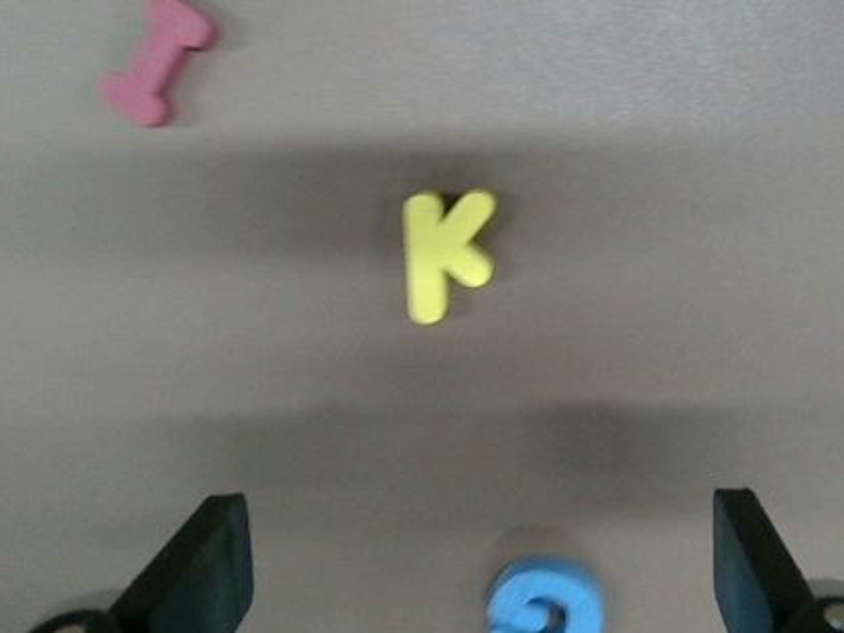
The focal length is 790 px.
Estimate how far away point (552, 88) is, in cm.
19.8
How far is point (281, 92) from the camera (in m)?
0.199
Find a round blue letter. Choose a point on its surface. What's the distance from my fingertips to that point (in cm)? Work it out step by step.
Where the fingertips would meet: pixel (483, 503), depth ≈ 16.4 cm
Round blue letter: pixel (544, 617), depth ≈ 21.6 cm
Forward = object depth − fingertip depth = 21.6 − 16.4 = 5.2 cm
Right of the fingertips ≈ 1.3 cm
Down from the fingertips ≈ 5.1 cm
Distance = √(forward² + right² + down²) = √(5.2² + 1.3² + 5.1²) = 7.4 cm
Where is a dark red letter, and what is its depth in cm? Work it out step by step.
Pixel: (159, 60)
Edges: (127, 116), (192, 1)
Apparent span = √((192 − 127)² + (116 − 1)²) = 132 px
True span ≈ 3.3 cm
Distance from the camera = focal length × true span / apparent span = 790 × 3.3 / 132 = 19.8 cm
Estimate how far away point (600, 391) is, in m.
0.211
